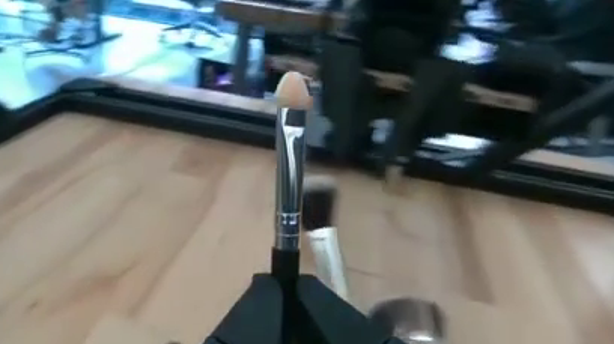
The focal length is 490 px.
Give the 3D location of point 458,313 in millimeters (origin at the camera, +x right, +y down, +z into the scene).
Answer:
(109, 104, 364)

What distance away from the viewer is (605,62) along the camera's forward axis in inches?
79.58

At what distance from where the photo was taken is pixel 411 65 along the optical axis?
12.04 inches

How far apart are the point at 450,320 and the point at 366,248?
94 mm

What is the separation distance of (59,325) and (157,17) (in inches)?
170.72

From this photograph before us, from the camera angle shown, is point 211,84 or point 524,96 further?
point 211,84

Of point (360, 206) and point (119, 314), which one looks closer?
point (119, 314)

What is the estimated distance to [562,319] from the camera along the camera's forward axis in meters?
0.379

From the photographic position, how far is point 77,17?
155.13 inches

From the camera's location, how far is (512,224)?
511mm

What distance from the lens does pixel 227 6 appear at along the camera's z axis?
5.927 feet

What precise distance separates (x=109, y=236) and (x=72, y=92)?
32.8 cm

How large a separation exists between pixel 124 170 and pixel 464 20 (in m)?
0.339

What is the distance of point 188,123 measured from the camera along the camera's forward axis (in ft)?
1.962

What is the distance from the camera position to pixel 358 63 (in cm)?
31.2

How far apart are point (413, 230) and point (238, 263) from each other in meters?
0.179

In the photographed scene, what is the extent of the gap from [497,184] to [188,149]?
0.349 m

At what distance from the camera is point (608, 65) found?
6.623 feet

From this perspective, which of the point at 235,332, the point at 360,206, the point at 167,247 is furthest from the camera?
the point at 360,206

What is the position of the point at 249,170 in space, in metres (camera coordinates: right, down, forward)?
(-0.064, -0.001, 0.529)

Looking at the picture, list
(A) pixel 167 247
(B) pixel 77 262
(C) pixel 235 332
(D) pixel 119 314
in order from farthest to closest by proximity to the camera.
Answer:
(A) pixel 167 247, (B) pixel 77 262, (D) pixel 119 314, (C) pixel 235 332

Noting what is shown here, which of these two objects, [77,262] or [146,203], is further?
[146,203]

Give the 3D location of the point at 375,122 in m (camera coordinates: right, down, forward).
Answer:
(0.042, -0.031, 0.324)
